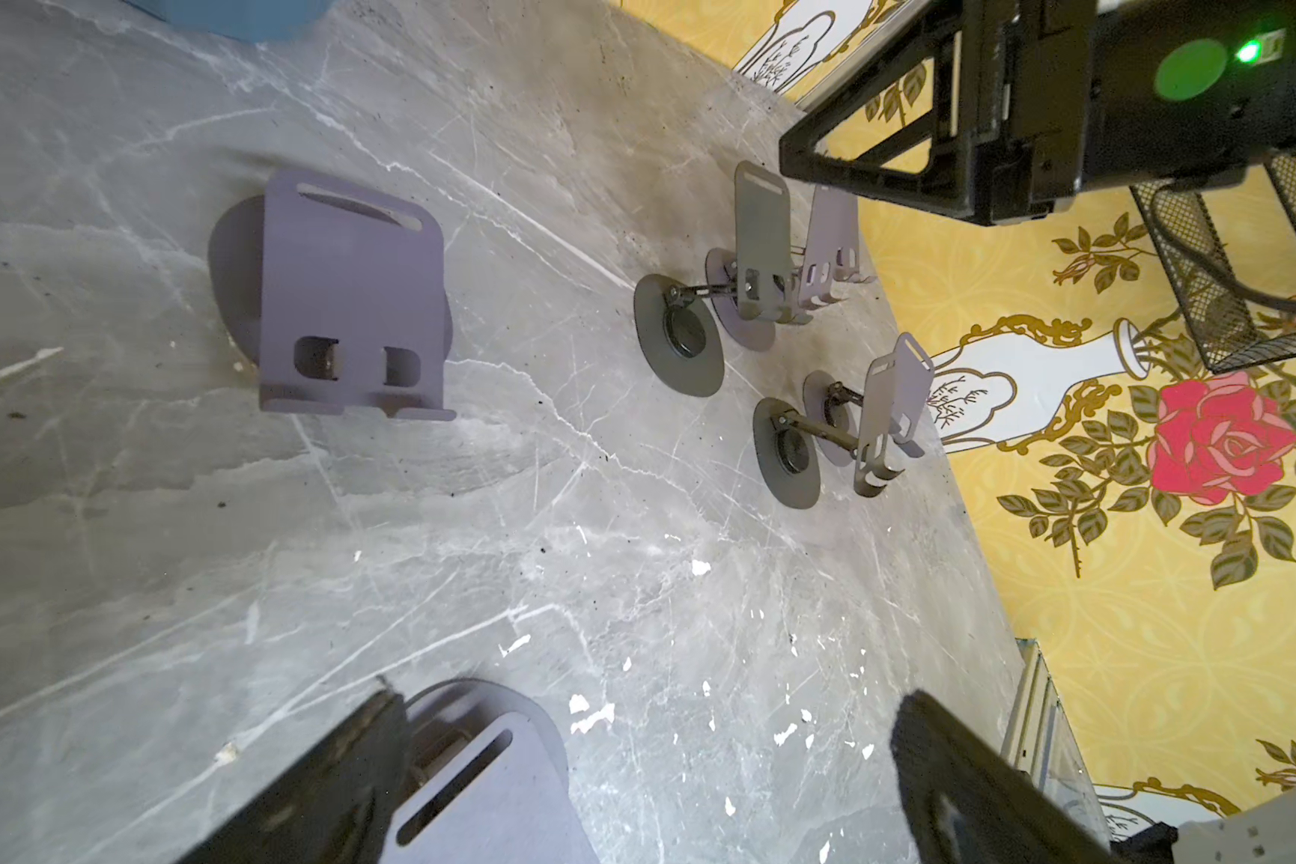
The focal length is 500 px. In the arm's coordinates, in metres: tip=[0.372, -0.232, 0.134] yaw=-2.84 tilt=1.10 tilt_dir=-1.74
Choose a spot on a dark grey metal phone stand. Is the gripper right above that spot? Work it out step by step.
Dark grey metal phone stand: pixel (782, 432)
Spot straight below the gripper: (417, 710)
Offset right in the picture ≈ 0.234 m
Offset up in the picture ≈ 0.172 m
Picture right, in the arm's axes = (cos(yaw), sin(yaw)) = (cos(-2.84), sin(-2.84)) = (-0.955, -0.297)
Picture up, in the arm's axes = (-sin(yaw), cos(yaw)) = (0.297, -0.955)
Move = offset right × picture right + offset up × picture up = 0.234 × (-0.955, -0.297) + 0.172 × (0.297, -0.955) = (-0.172, -0.234) m
New position = tip + move = (0.372, -0.232) + (-0.172, -0.234) = (0.200, -0.466) m
Length of the move = √((-0.172)² + (-0.234)²) = 0.290 m
Lined up (within 0.02 m)? 0.290 ≥ 0.02, so no
